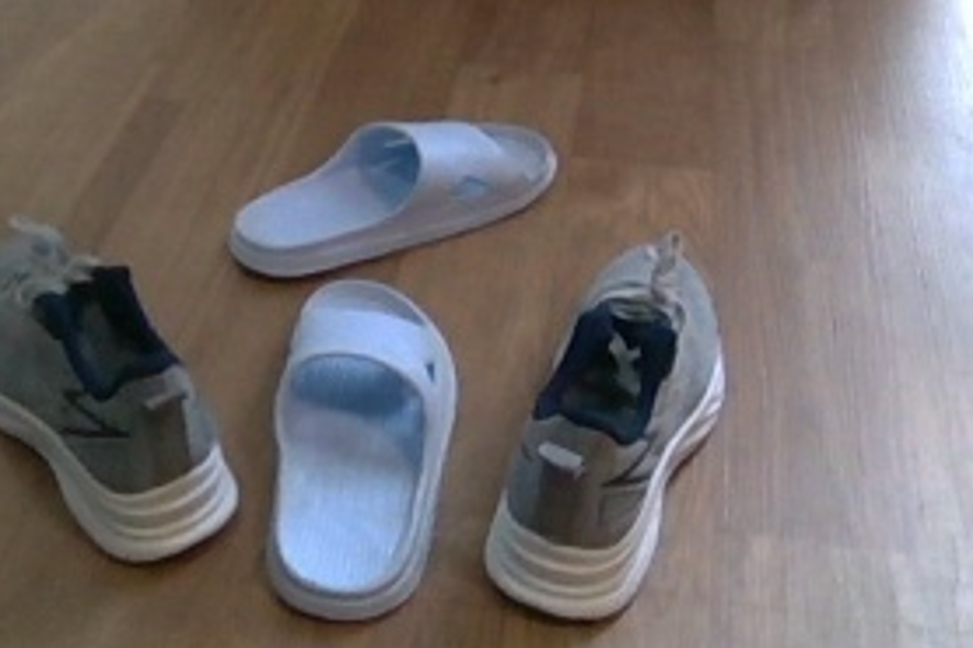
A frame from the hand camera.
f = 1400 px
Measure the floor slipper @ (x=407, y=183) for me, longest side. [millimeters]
241 millimetres
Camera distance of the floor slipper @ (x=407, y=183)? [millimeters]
961 millimetres
